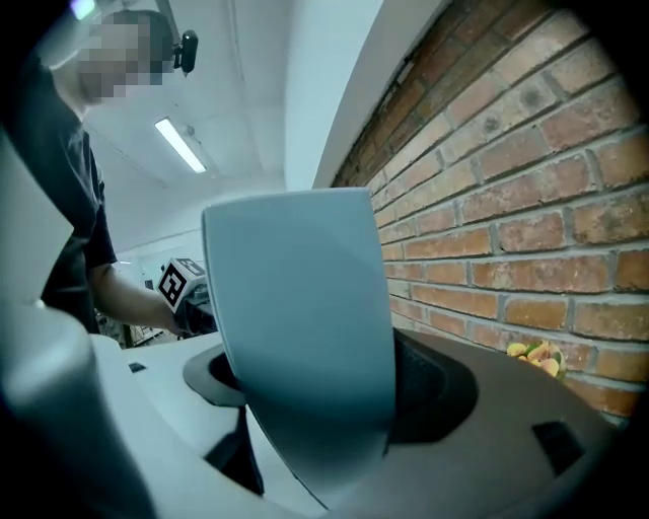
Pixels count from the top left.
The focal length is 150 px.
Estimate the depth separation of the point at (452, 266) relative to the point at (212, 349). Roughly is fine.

Approx. 20 cm

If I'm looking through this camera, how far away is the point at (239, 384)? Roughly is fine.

Approx. 6 cm

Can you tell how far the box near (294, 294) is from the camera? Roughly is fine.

Approx. 6 cm

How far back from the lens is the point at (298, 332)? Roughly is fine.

Approx. 7 cm

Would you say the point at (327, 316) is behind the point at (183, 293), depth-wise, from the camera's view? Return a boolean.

False

